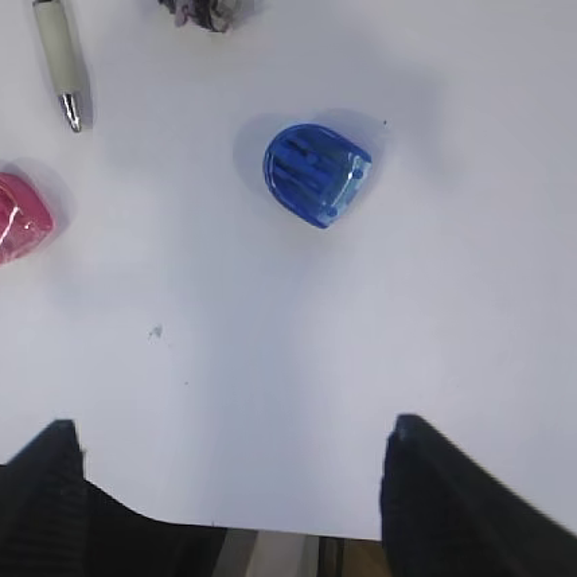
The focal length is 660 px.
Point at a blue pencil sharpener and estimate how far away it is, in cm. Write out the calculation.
Position in the image: (315, 168)
Endpoints: (271, 143), (352, 197)
Span in the image = √((352 - 271)² + (197 - 143)²) = 97 px
Actual span ≈ 4.0 cm
Distance from the camera = focal length × actual span / span in the image = 660 × 4.0 / 97 = 27.2 cm
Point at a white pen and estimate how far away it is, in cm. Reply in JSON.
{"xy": [54, 53], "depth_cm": 28.3}
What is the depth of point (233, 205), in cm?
29.2
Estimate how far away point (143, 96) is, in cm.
29.0
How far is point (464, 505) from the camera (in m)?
0.085
